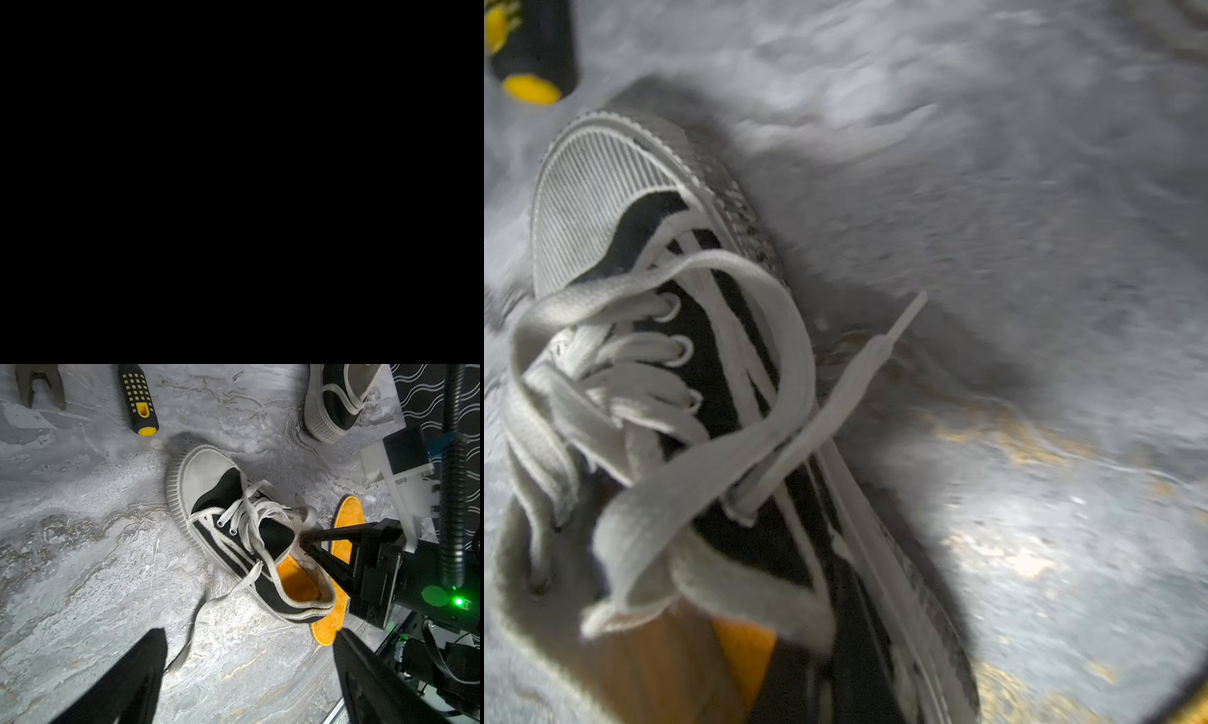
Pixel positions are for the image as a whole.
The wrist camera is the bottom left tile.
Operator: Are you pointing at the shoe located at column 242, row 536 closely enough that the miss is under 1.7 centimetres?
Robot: No
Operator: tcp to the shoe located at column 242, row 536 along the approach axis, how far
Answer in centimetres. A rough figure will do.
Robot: 14 centimetres
